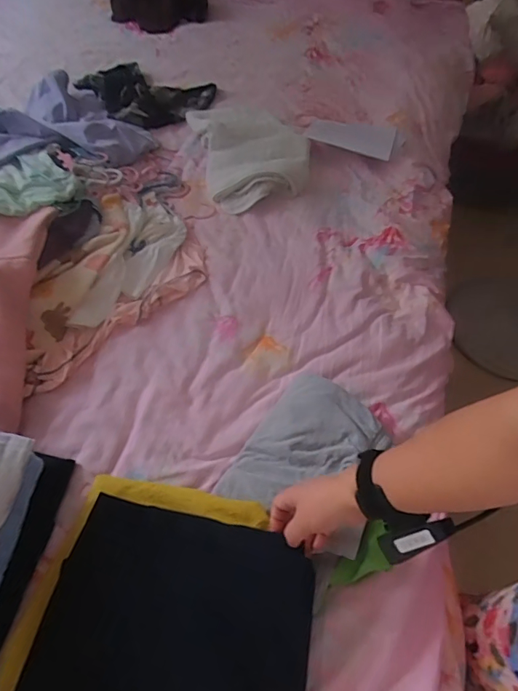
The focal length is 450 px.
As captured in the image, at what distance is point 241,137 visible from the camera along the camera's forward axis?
1.00 m

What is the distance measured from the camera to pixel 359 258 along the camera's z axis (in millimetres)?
892

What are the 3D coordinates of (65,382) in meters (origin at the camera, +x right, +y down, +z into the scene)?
(-0.299, 0.057, 0.695)

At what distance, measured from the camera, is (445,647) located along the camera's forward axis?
21.83 inches

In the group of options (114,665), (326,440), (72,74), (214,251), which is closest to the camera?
(114,665)

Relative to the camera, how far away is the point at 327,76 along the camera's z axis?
48.59 inches

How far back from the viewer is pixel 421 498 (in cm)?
40.0

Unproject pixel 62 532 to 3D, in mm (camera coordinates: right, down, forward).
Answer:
(-252, 240, 577)

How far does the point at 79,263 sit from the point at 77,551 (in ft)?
1.54

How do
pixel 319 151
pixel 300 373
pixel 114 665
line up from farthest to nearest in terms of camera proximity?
pixel 319 151
pixel 300 373
pixel 114 665

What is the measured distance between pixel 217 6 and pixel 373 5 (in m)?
0.45

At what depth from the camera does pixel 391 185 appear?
1050 millimetres

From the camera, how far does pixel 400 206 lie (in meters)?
0.99

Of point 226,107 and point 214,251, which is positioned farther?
point 226,107

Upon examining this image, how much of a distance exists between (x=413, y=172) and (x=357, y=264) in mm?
315

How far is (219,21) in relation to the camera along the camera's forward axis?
1.27m

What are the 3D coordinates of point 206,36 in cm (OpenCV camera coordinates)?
(-14.2, -84.6, 123.5)

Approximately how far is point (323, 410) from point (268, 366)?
0.449 feet

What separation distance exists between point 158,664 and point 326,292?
613mm

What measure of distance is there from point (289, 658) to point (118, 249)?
2.187 ft

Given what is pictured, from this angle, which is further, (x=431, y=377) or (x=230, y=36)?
(x=230, y=36)

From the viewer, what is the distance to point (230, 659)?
489 millimetres

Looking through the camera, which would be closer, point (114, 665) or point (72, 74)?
point (114, 665)
